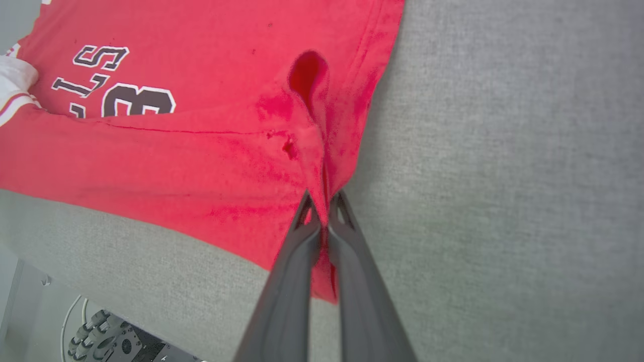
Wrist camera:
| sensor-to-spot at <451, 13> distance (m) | 0.129 |
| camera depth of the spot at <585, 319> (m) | 0.099 |
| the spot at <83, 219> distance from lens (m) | 0.196 |
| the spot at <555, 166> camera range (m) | 0.108 |
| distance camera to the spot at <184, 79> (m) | 0.175 |
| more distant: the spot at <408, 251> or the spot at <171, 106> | spot at <171, 106> |
